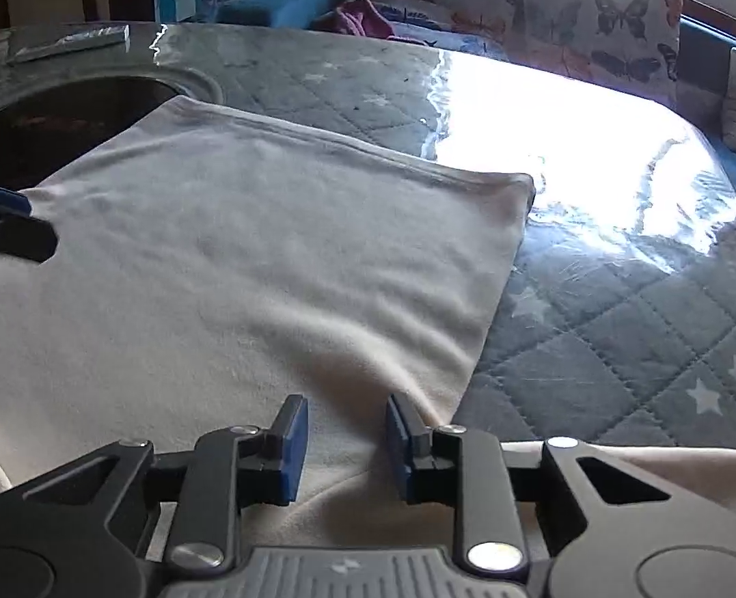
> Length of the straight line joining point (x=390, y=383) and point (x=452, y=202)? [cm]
approximately 14.4 cm
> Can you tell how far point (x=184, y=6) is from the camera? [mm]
approximately 2665 mm
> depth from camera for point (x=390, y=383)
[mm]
approximately 184 mm
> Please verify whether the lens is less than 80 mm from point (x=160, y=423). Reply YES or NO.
NO
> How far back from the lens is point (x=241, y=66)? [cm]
approximately 46.0 cm
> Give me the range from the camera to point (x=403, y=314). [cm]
approximately 22.0 cm
